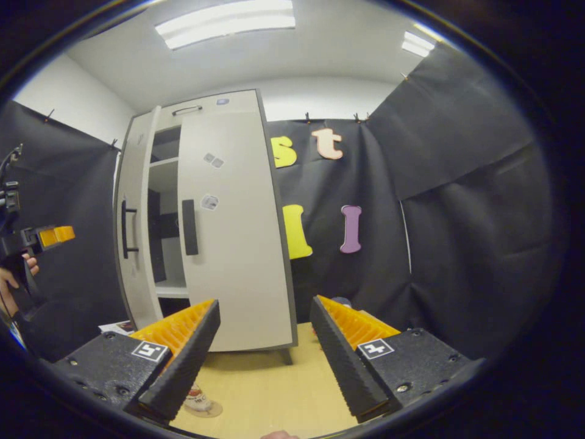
1. Which is the closer of the two, the shelf at (170, 289) or point (390, 160)?
The shelf at (170, 289) is nearer the lens.
2. From where this photo was taken, how far away is point (353, 135)? Round it.
46in or so.
3. Please tell me the depth of point (163, 214) as seen from the camera. Round it.
Roughly 29in.
4. If I'm looking through this camera, how far away is point (185, 142)? Round it.
Around 19in.
5. Does point (115, 156) sit beyond the 80in mark from the camera? (yes/no)
No.
6. Compared with point (251, 319), is point (200, 86) closer to the camera? (yes/no)
No.
7. Say how far point (353, 135) is from the shelf at (170, 289). Round it.
Estimated: 55in.
